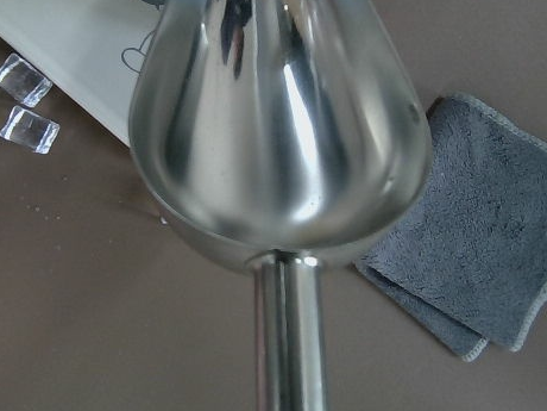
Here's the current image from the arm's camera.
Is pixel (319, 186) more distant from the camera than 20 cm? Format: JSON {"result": false}
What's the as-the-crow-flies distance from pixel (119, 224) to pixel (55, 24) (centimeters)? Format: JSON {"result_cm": 12.7}
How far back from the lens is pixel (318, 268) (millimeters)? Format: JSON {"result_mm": 125}
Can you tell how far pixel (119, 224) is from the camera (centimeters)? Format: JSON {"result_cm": 33.2}
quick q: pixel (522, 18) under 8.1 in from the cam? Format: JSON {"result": false}
